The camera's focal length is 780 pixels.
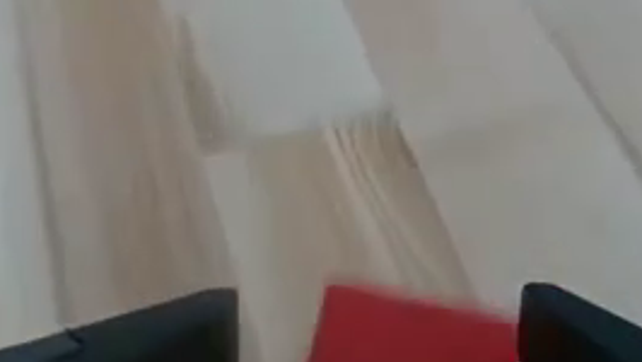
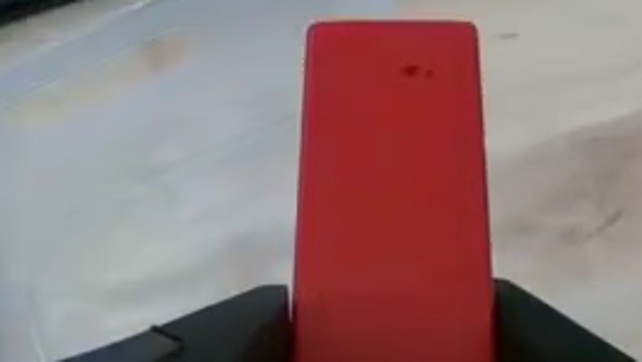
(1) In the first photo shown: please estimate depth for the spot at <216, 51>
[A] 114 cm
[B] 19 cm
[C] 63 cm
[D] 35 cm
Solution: B
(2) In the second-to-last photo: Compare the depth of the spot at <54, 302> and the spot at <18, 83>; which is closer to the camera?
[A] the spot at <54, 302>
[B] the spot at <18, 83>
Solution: A
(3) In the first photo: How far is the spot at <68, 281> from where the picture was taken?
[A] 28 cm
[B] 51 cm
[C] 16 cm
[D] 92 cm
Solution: C
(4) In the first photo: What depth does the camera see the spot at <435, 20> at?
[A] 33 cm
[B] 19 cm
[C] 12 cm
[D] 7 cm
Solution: B
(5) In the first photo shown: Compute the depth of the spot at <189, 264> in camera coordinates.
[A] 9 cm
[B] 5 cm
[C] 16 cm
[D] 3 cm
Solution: C
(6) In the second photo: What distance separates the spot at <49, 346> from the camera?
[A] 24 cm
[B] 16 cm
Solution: A
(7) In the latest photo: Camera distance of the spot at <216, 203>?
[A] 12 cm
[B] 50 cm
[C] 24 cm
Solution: C
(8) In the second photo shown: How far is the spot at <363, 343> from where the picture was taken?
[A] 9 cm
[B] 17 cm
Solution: A
